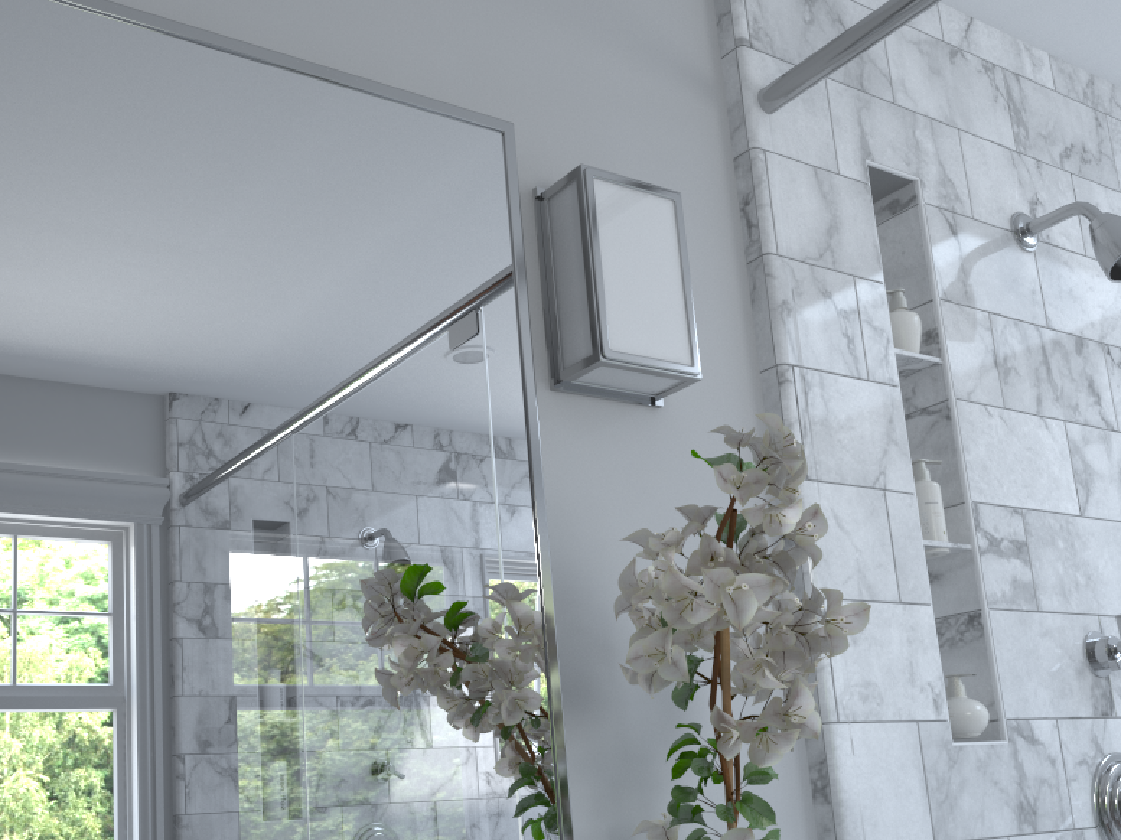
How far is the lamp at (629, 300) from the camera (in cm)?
158.5
